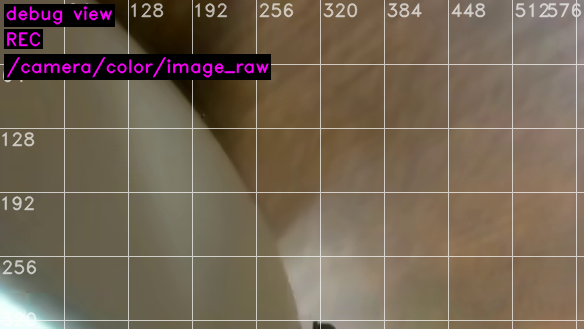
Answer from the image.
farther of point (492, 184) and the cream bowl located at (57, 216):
point (492, 184)
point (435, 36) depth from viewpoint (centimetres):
7.7
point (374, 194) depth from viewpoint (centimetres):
10.4
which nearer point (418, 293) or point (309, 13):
point (309, 13)
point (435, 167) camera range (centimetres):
9.6
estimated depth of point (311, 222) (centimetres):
11.4
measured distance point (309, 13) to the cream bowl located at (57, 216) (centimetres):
5.2
